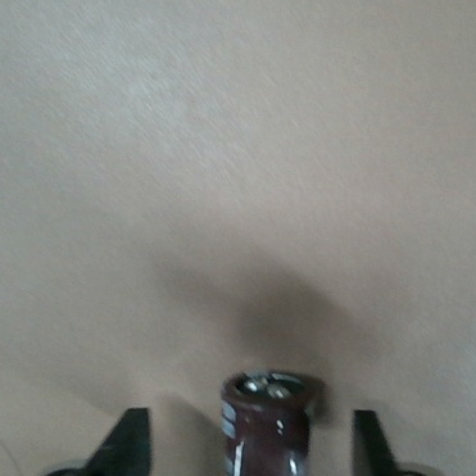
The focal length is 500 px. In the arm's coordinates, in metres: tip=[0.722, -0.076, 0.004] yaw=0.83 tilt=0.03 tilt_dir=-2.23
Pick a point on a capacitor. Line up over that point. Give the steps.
Capacitor: pixel (266, 466)
Where the gripper would land: (249, 448)
Gap right in the picture ~ 0.007 m
Gap up in the picture ~ 0.006 m, after correcting for the viewing angle (in raw pixels, the point is below the landing spot)
Picture right, in the arm's axes = (cos(yaw), sin(yaw)) = (cos(0.83), sin(0.83)) = (0.675, 0.738)
Picture up, in the arm's axes = (-sin(yaw), cos(yaw)) = (-0.738, 0.675)
Move = gap right * picture right + gap up * picture up = 0.007 * (0.675, 0.738) + 0.006 * (-0.738, 0.675) = (0.000, 0.009) m
New position = tip + move = (0.722, -0.076) + (0.000, 0.009) = (0.722, -0.067) m
Length of the move = sqrt(0.000**2 + 0.009**2) = 0.009 m
Lined up before moving (within 0.02 m)? 0.009 < 0.02, so yes
